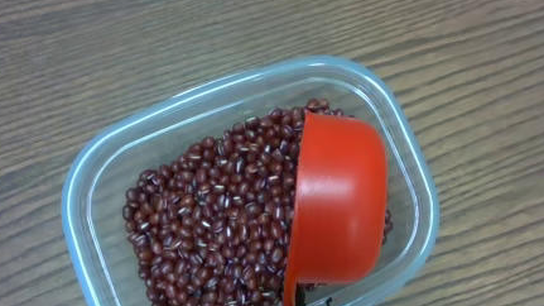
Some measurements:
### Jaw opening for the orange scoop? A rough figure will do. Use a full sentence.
The width across the orange scoop works out to 3 cm.

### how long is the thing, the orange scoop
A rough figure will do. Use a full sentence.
At full length, the orange scoop measures close to 5 cm.

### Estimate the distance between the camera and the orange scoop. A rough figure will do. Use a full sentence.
The orange scoop has a depth from the camera of 12 cm.

